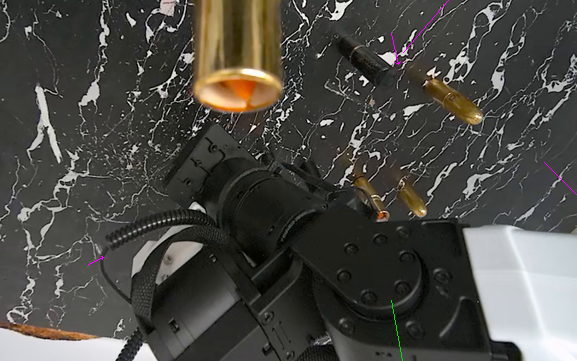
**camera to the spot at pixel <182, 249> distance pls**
about 8.6 inches

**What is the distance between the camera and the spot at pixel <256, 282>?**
about 7.5 inches

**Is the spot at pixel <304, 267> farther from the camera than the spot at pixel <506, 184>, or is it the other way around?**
the spot at pixel <506, 184>

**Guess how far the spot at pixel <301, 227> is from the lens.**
about 7.8 inches

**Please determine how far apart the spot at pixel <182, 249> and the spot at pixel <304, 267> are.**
about 3.1 inches

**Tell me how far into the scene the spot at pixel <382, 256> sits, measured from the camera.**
about 6.4 inches

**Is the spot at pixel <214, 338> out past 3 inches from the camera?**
yes

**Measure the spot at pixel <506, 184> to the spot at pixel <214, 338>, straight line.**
about 19.6 inches

